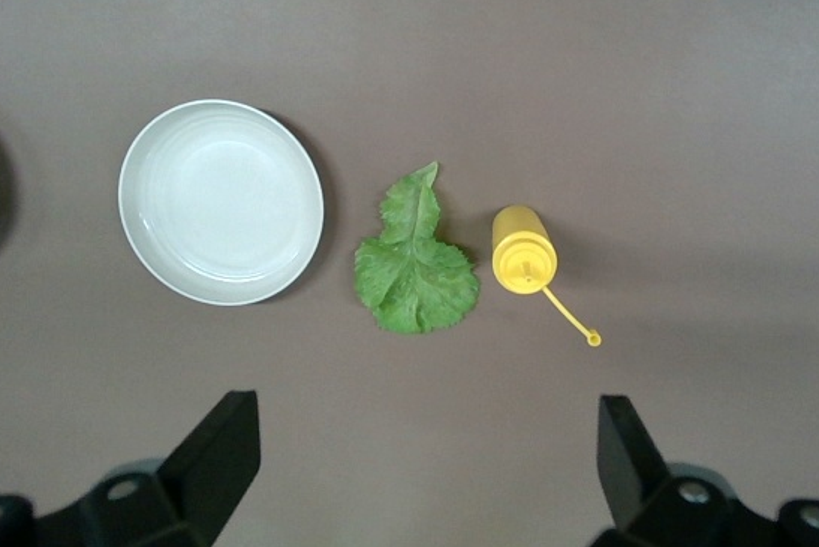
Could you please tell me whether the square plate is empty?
It's empty, but the plate is round.
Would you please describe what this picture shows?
A white plate, a green leaf and a yellow squeeze bottle sit on a plain greyish-brown surface, with two black gripper fingers at the bottom edge.
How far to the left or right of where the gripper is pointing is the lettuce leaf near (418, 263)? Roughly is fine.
From here, 4 cm to the left.
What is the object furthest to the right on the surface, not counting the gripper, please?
A yellow squeeze bottle
